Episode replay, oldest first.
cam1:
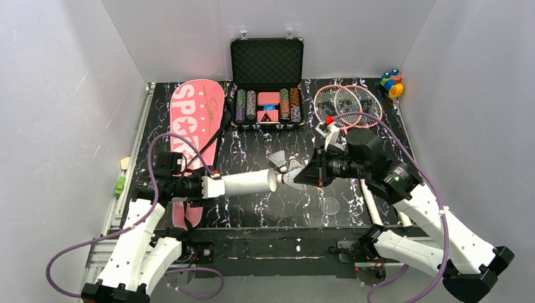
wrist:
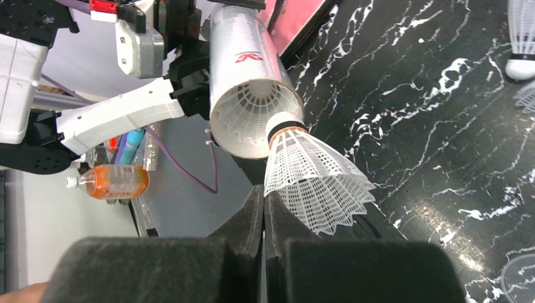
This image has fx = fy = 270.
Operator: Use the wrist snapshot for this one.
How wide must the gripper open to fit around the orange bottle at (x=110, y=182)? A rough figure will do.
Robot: 0.10 m.
